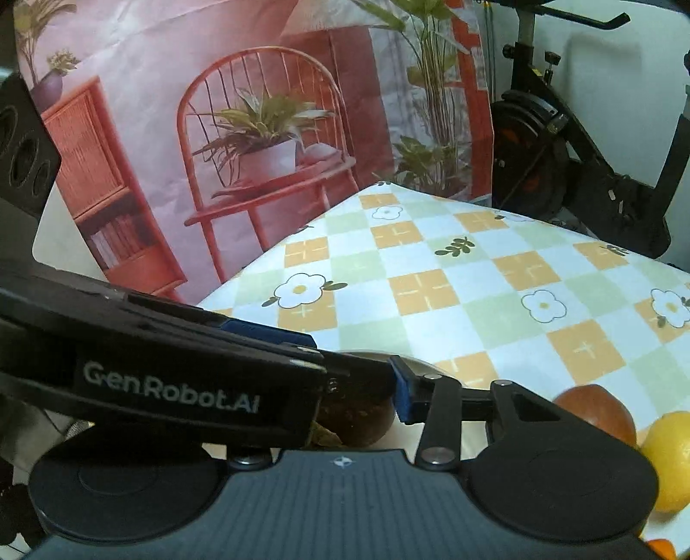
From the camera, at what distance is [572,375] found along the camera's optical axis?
18.3cm

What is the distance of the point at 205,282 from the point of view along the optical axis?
0.808m

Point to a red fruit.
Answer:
[599, 413]

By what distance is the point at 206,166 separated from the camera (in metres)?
0.670

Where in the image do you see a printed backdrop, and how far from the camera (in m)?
(215, 129), 0.629 m

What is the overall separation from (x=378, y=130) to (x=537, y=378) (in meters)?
0.764

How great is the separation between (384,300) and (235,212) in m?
0.590

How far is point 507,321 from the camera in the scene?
23.9cm

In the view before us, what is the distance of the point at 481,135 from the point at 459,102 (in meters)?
0.137

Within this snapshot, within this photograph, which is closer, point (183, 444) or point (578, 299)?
point (183, 444)

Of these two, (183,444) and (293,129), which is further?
(293,129)

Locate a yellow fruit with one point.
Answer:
[672, 461]

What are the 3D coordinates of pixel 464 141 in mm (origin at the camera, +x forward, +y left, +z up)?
(876, -377, 445)

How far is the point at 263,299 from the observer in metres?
0.330

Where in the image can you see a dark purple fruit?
(367, 420)

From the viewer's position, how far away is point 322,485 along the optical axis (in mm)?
48

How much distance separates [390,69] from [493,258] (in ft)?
2.192

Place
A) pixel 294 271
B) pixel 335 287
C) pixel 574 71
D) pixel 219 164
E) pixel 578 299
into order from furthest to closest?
pixel 574 71 > pixel 219 164 > pixel 294 271 > pixel 335 287 > pixel 578 299

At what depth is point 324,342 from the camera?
26.5 centimetres

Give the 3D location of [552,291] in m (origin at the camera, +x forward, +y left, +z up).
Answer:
(0.250, -0.192, -0.007)

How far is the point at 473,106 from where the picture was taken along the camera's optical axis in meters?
0.823
